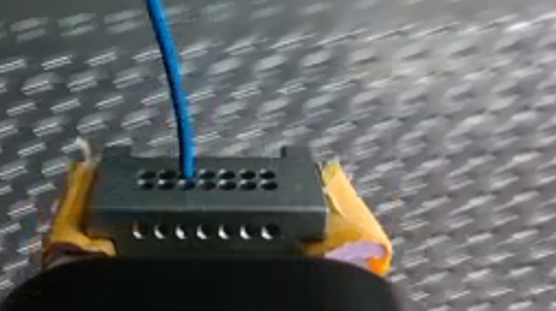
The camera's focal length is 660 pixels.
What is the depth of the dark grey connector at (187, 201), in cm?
11.4
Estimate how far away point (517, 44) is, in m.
0.28
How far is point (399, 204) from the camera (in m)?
0.30
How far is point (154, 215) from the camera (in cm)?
11.1
